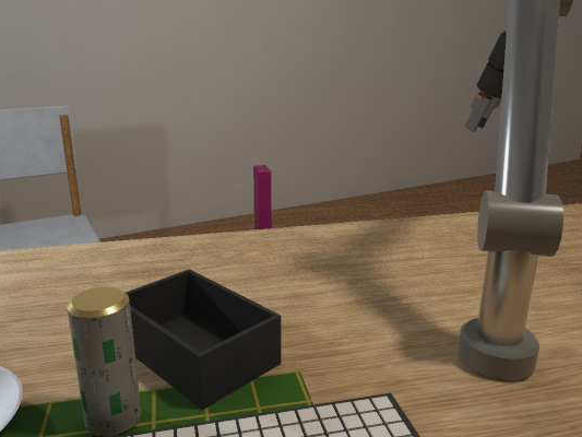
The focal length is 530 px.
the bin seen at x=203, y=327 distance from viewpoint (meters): 0.677
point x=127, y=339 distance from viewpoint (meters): 0.478
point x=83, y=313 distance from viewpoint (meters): 0.452
